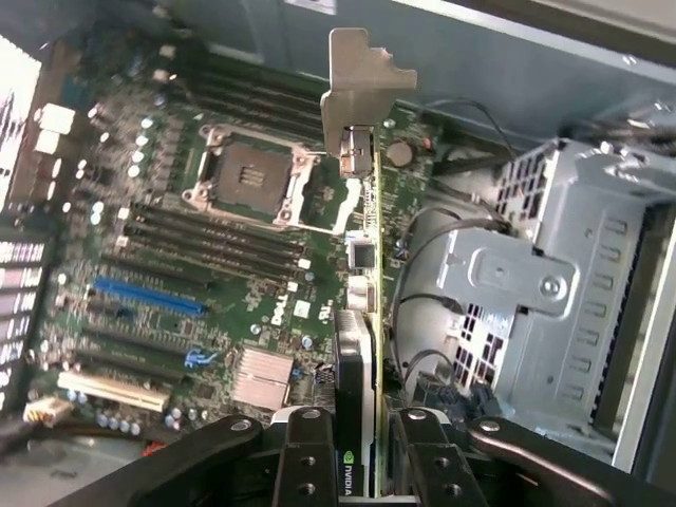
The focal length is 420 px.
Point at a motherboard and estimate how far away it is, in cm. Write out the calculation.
Pixel: (205, 266)
Opposite edges: (154, 438), (265, 70)
Apparent size = √((265 - 154)² + (438 - 70)²) = 384 px
Real size ≈ 31.1 cm
Depth = focal length · real size / apparent size = 420 · 31.1 / 384 = 34.0 cm
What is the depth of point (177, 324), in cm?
34.5
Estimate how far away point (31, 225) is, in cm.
32.2
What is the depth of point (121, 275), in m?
0.342
